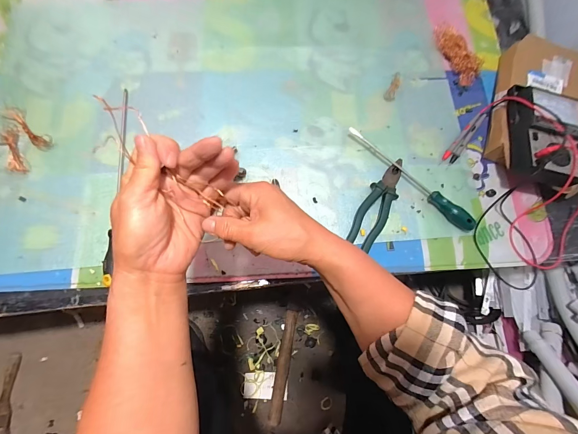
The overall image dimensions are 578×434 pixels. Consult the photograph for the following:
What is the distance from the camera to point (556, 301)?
2.204 ft

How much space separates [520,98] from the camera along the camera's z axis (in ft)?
1.75

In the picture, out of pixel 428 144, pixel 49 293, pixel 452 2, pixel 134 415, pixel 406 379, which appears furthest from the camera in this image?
pixel 452 2

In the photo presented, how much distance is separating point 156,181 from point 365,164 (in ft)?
1.37

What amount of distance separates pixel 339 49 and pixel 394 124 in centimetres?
21.2

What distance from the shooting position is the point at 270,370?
724 mm

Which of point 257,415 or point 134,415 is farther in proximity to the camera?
point 257,415

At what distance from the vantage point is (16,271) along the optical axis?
0.49m

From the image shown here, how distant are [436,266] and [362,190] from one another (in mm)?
197

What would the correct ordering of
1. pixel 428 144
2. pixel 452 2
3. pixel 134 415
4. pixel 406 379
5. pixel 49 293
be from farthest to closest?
pixel 452 2 > pixel 428 144 > pixel 49 293 > pixel 406 379 > pixel 134 415

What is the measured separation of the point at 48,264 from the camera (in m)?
0.50

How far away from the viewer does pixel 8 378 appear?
69.1cm

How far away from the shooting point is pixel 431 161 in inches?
22.63

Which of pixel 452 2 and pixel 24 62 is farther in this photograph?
pixel 452 2

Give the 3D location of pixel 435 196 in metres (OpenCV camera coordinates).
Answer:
(0.270, -0.038, 0.533)

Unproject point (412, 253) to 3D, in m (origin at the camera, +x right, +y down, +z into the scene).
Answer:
(0.223, 0.066, 0.522)

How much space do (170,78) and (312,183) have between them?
37.5 cm

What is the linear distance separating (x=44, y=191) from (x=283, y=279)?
1.518 feet

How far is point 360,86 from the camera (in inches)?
24.03

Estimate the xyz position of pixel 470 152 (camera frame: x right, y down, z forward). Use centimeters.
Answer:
(37.2, -13.2, 59.1)

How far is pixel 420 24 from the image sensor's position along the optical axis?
0.67 m

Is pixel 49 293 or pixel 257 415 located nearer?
pixel 49 293

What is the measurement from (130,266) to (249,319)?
0.58 m
